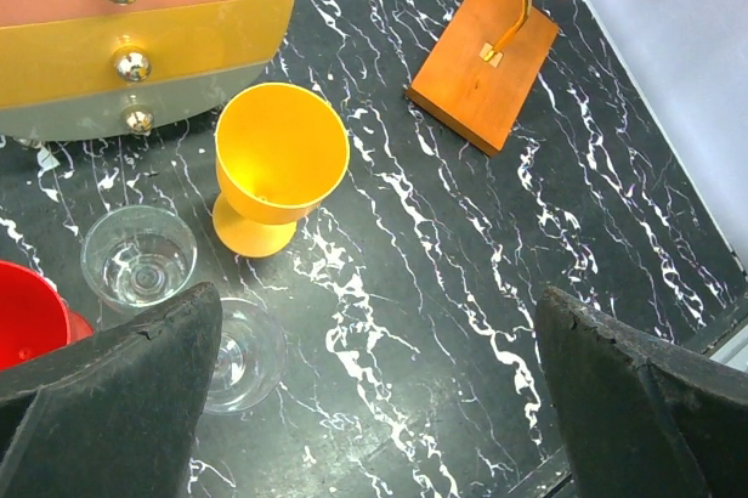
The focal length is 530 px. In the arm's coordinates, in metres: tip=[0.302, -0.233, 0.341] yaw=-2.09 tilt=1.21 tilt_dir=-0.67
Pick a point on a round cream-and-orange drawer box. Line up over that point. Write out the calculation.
Round cream-and-orange drawer box: at (67, 39)
Where the gripper would land: (239, 363)
Gap right in the picture ≈ -0.130 m
Gap up in the picture ≈ 0.169 m
Picture right, in the arm's axes = (cos(yaw), sin(yaw)) = (cos(-2.09), sin(-2.09)) = (-0.496, -0.868)
Picture up, in the arm's axes = (-sin(yaw), cos(yaw)) = (0.868, -0.496)
Move = gap right × picture right + gap up × picture up = -0.130 × (-0.496, -0.868) + 0.169 × (0.868, -0.496) = (0.211, 0.029) m
Target = tip + move = (0.302, -0.233) + (0.211, 0.029) = (0.513, -0.204) m
Length of the move = √(0.211² + 0.029²) = 0.213 m
Lined up already (within 0.02 m)? 0.213 ≥ 0.02, so no
